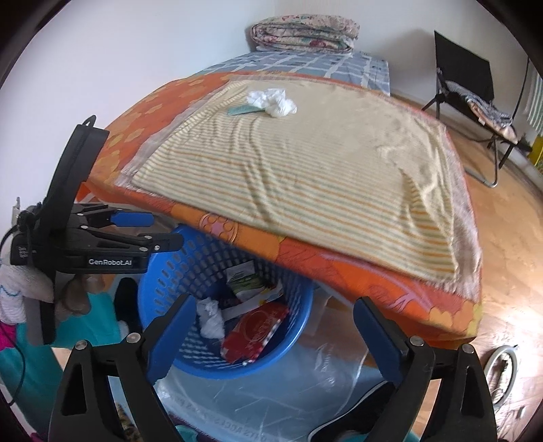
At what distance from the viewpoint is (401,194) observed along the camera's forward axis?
24.9 cm

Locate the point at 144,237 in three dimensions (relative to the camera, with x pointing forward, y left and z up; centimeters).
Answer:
(15.5, 11.1, -0.1)

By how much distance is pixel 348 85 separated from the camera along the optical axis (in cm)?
49.5

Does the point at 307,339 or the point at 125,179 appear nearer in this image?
the point at 125,179

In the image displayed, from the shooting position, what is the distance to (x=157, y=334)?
0.230 ft

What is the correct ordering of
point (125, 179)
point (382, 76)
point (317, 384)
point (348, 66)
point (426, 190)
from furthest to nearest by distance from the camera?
point (348, 66), point (382, 76), point (317, 384), point (125, 179), point (426, 190)

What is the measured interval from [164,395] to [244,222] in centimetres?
49.6

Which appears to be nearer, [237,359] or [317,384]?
[237,359]

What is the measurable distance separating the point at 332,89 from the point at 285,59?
2.290 feet

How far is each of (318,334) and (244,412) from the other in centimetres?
26.2

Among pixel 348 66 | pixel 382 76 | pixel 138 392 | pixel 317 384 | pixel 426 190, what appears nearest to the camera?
pixel 138 392

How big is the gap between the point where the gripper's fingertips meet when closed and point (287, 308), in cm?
29.8

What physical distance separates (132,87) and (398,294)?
44.41 inches

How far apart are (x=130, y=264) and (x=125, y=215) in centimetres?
10.9

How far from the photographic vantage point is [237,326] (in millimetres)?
383

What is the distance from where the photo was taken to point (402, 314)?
0.188 meters

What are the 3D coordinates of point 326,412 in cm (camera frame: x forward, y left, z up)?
(33.8, -12.1, -40.0)

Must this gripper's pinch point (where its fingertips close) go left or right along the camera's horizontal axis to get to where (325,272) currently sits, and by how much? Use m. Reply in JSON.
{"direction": "right", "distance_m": 0.054}

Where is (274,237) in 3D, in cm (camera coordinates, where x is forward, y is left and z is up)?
(23.5, -0.1, -0.1)

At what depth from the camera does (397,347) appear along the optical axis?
0.064 meters

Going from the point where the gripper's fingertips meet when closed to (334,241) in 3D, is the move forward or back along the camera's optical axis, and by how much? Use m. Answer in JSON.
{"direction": "forward", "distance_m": 0.094}

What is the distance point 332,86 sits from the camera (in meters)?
0.446

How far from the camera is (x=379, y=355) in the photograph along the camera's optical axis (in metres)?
0.075

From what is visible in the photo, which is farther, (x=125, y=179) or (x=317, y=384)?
(x=317, y=384)

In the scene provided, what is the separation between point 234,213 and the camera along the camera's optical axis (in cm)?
25.1

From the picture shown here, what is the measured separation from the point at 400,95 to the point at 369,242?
191.1cm

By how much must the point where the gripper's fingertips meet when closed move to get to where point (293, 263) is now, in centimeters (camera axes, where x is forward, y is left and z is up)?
(9.0, -2.0, 0.8)
